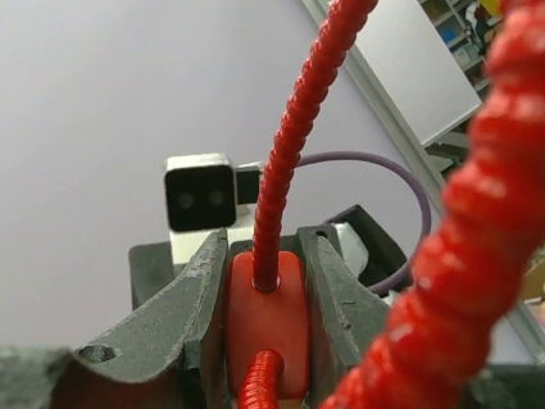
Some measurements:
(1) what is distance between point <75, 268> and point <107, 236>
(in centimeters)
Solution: Approx. 6.4 centimeters
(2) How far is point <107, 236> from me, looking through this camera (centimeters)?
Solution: Approx. 79.9 centimeters
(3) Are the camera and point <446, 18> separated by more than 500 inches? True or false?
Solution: False
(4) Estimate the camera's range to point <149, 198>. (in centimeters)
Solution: Approx. 80.1 centimeters
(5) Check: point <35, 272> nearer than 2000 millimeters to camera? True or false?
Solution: True
